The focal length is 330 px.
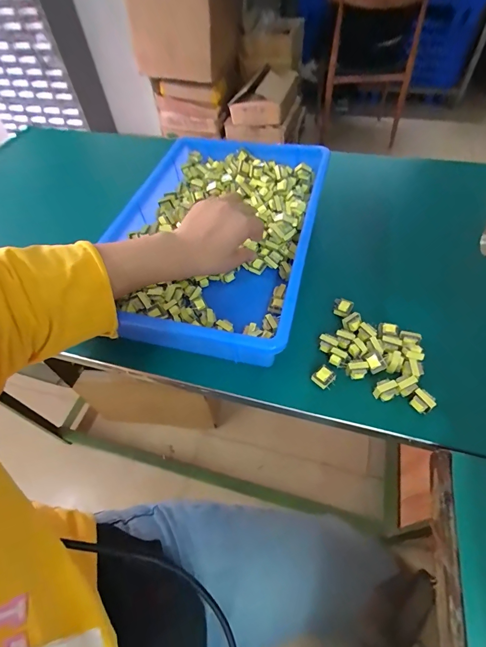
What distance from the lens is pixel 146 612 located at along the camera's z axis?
1.088ft

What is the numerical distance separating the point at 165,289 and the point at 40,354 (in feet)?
0.458

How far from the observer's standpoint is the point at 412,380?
0.318 m

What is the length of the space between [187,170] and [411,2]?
6.166 ft

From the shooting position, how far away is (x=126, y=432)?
1.030 m

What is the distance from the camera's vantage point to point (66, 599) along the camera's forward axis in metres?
0.229

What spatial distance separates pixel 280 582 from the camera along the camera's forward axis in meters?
0.423

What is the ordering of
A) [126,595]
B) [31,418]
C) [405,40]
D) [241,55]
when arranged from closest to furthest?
1. [126,595]
2. [31,418]
3. [405,40]
4. [241,55]

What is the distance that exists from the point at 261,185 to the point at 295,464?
2.669 feet

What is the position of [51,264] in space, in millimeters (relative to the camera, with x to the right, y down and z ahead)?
(-165, -51, 286)

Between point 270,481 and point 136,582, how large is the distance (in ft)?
2.359

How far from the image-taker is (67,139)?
0.648 m

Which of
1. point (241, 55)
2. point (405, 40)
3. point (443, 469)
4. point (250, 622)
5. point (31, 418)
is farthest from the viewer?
point (241, 55)

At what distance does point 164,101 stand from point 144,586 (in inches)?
73.78

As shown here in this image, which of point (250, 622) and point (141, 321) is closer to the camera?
point (141, 321)

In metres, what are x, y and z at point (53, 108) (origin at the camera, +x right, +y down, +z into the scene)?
(-0.958, -1.089, 1.675)

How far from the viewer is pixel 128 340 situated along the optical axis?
1.185 feet

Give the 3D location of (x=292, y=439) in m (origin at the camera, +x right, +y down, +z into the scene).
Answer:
(0.147, 0.342, 0.973)

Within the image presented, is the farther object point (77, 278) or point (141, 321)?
point (141, 321)

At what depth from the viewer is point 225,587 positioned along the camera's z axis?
396 millimetres

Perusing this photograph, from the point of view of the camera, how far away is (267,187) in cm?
46.6

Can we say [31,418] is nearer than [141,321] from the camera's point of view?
No

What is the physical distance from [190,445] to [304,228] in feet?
2.694
